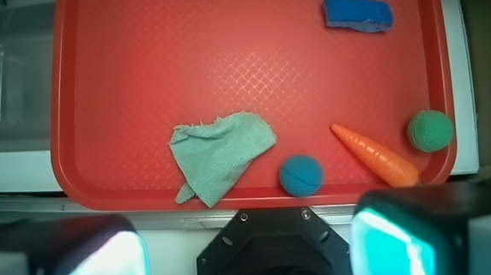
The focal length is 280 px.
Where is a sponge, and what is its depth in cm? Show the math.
Position in the image: (362, 14)
Endpoints: (324, 9), (392, 19)
Span in the image = sqrt((392 - 324)**2 + (19 - 9)**2) = 69 px
Real span ~ 7.3 cm
Depth = focal length * real span / span in the image = 280 * 7.3 / 69 = 29.6 cm
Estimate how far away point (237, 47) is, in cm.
29.6
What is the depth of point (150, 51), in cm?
29.4
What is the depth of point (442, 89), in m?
0.284
